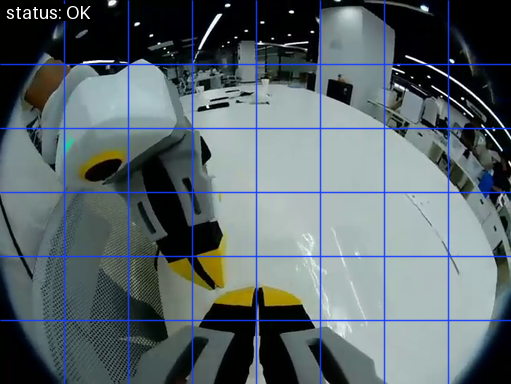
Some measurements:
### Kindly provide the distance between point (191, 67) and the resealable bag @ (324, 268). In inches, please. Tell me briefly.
approx 241.7 inches

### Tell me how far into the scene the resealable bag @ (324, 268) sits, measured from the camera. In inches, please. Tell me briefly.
8.4 inches, roughly.

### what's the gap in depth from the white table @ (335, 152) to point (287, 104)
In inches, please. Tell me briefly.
About 13.6 inches.

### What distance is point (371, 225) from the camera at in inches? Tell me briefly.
It's 10.2 inches away.

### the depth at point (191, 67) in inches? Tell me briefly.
Depth: 148.0 inches.

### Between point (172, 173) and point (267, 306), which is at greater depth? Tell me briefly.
Point (172, 173) is the more distant one.

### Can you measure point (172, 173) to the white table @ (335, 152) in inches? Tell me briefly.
~17.7 inches

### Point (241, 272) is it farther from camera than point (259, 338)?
yes

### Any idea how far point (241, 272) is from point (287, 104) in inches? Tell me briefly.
Looks like 33.9 inches.

